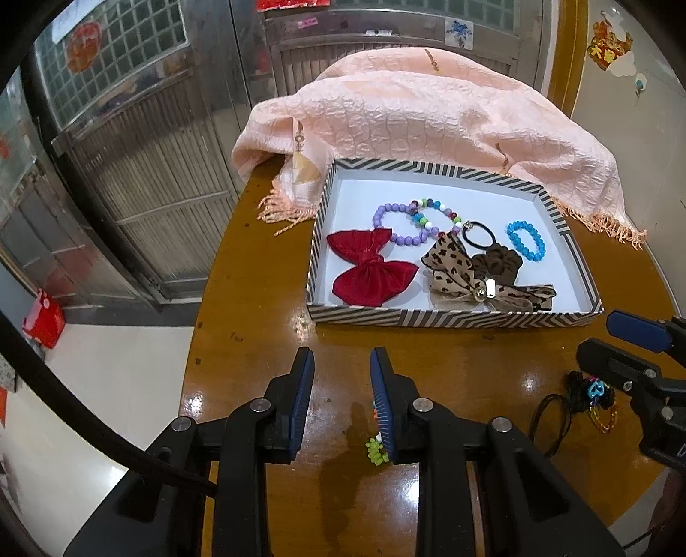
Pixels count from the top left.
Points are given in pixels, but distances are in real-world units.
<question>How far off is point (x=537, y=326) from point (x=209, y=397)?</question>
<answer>33.3 cm.</answer>
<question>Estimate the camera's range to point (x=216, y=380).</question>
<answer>21.7 cm.</answer>
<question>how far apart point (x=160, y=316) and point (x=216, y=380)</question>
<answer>132.0 cm.</answer>
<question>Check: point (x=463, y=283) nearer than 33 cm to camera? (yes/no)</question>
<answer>Yes.</answer>
